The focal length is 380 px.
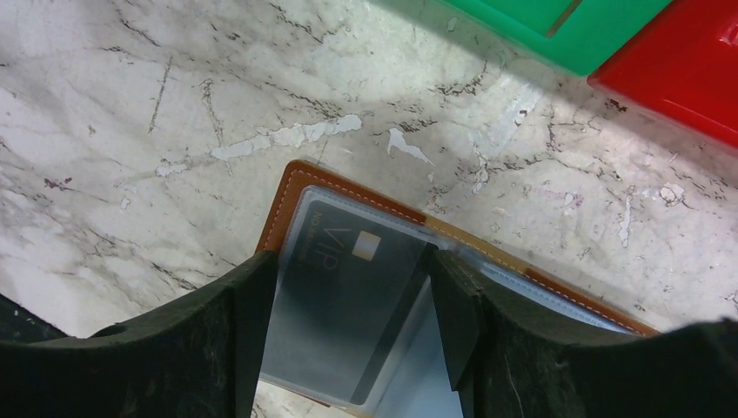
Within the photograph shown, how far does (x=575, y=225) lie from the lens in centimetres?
14.2

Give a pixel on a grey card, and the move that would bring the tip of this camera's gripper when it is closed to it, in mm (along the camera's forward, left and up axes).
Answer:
[347, 287], offset (10, 3, -14)

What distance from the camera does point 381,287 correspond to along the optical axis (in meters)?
0.157

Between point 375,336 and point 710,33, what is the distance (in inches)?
5.65

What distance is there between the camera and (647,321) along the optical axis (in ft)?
0.488

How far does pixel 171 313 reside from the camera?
8.5 centimetres

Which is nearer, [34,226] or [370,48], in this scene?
[370,48]

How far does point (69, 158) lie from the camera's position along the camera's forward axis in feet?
0.538

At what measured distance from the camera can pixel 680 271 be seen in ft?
0.465

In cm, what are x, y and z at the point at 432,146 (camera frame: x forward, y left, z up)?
(14.1, -2.3, 2.4)

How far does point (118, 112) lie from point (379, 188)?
11.3 cm

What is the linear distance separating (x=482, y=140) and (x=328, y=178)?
2.38 inches

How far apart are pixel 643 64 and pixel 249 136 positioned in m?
0.129

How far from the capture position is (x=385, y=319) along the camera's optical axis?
6.35 inches

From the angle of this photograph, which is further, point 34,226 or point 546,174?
point 34,226

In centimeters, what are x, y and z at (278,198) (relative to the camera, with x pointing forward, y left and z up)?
(15.5, 3.8, 0.5)

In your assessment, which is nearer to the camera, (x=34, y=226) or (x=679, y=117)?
(x=679, y=117)

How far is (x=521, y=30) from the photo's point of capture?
9.8cm
